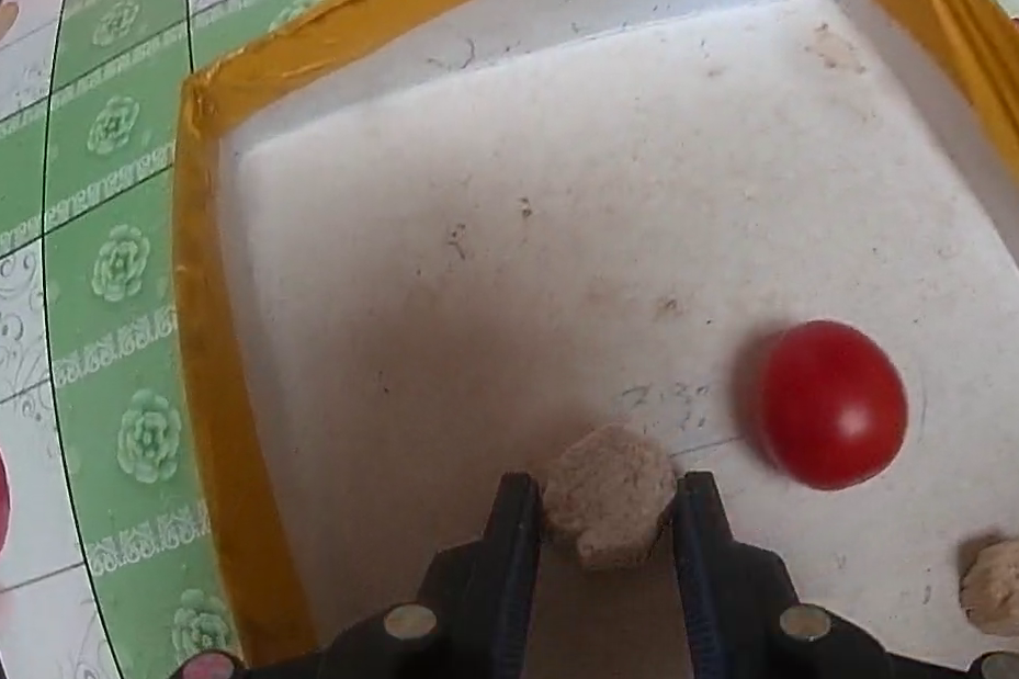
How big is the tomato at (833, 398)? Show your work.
True span ≈ 3.1 cm
Endpoints: (833, 321), (833, 489)
Span in pixels = 489 − 321 = 168 px
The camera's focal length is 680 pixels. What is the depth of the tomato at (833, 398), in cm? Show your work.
Depth = focal length × true span / span in pixels = 680 × 3.1 / 168 = 12.5 cm
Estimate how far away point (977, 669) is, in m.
0.066
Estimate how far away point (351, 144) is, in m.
0.154
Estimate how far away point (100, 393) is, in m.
0.131
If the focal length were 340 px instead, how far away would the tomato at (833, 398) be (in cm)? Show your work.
Depth = focal length × true span / span in pixels = 340 × 3.1 / 168 = 6.3 cm
